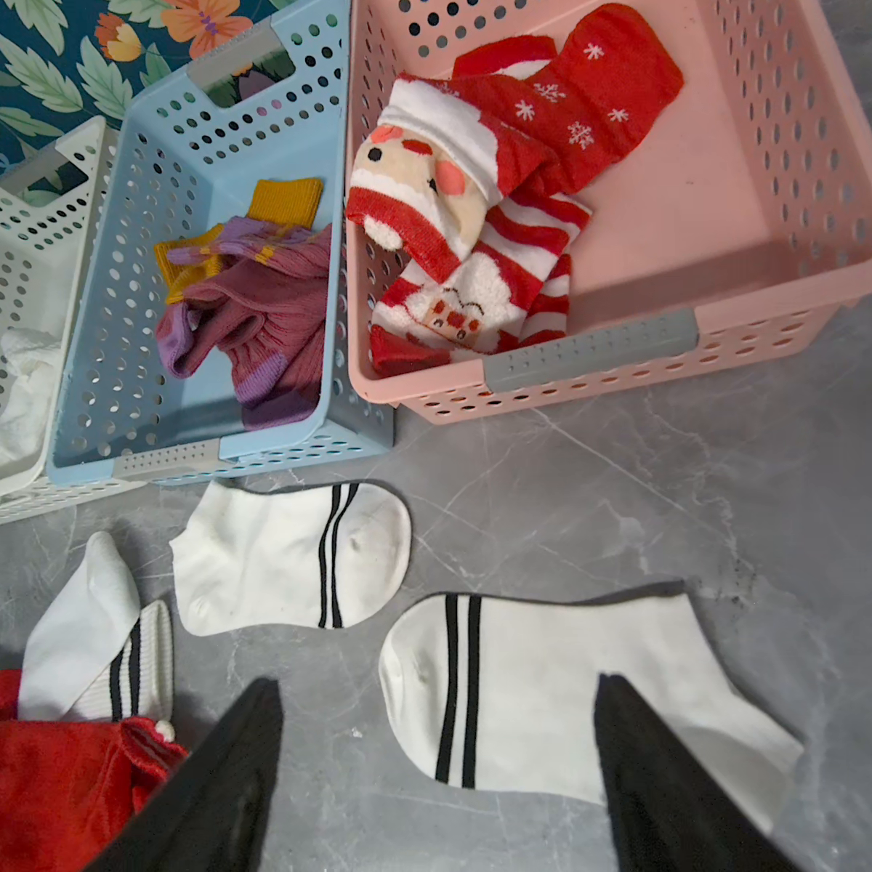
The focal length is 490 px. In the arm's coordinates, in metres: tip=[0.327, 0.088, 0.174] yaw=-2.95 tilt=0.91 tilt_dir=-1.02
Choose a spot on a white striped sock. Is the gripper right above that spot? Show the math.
White striped sock: pixel (533, 679)
Where the gripper would land: (567, 659)
Gap right in the image ≈ -0.017 m
Gap up in the image ≈ -0.009 m
Image right, in the arm's axes = (cos(yaw), sin(yaw)) = (cos(-2.95), sin(-2.95)) = (-0.982, -0.190)
Image up, in the arm's axes = (-sin(yaw), cos(yaw)) = (0.190, -0.982)
Move = gap right * image right + gap up * image up = -0.017 * (-0.982, -0.190) + (-0.009) * (0.190, -0.982) = (0.015, 0.012) m
Goal = tip + move = (0.327, 0.088) + (0.015, 0.012) = (0.342, 0.100) m
Distance to move = sqrt(0.015^2 + 0.012^2) = 0.019 m
Lined up (within 0.02 m)? 0.019 < 0.02, so yes
